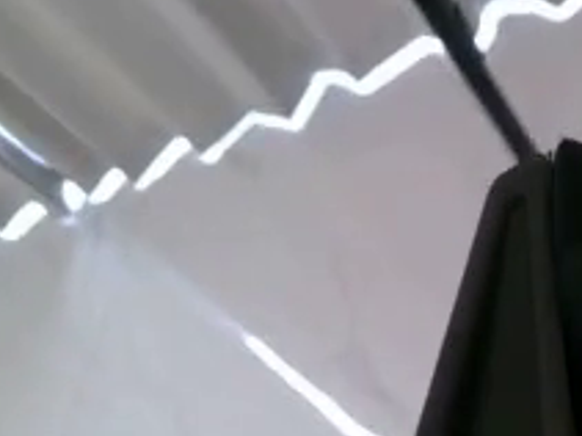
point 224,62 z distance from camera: 1.51m.
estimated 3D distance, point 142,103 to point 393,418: 0.72m.
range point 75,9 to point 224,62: 0.23m.
